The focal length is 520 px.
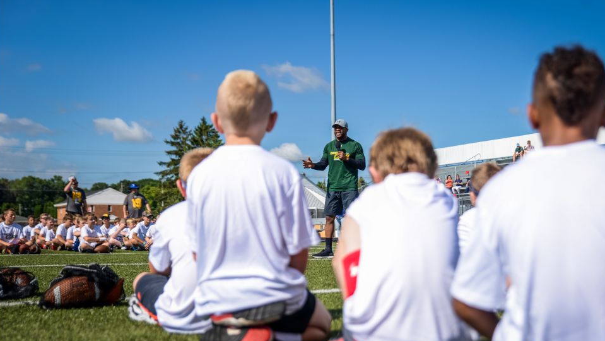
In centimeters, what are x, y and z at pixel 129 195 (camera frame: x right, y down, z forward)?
(-780, 115, 2426)

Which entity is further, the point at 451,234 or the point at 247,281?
the point at 247,281

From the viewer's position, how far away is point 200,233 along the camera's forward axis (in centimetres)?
311

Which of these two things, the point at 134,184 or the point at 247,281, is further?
the point at 134,184

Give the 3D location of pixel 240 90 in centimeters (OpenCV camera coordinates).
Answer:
(-36, -46, 310)

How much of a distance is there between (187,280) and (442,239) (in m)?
1.91

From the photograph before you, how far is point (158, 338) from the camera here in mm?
3652

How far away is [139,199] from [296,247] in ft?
63.8

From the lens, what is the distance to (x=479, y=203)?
2067 millimetres

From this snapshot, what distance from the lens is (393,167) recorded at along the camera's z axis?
8.89ft

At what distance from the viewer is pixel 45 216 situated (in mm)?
21904

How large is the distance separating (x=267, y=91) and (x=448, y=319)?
1.69 meters

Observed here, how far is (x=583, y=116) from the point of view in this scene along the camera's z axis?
189 cm

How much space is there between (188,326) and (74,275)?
224 cm

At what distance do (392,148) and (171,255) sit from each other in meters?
1.99

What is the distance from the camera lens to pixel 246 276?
2.97 m

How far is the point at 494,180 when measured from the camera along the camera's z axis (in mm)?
2030

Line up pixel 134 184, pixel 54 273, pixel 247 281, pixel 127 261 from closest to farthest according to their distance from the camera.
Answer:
1. pixel 247 281
2. pixel 54 273
3. pixel 127 261
4. pixel 134 184

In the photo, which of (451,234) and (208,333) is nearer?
(451,234)

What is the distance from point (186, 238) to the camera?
3.80m

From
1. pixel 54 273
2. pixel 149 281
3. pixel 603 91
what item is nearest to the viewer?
pixel 603 91

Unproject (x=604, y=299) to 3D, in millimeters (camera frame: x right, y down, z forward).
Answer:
(1038, 442, 1724)

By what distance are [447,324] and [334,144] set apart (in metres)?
8.00
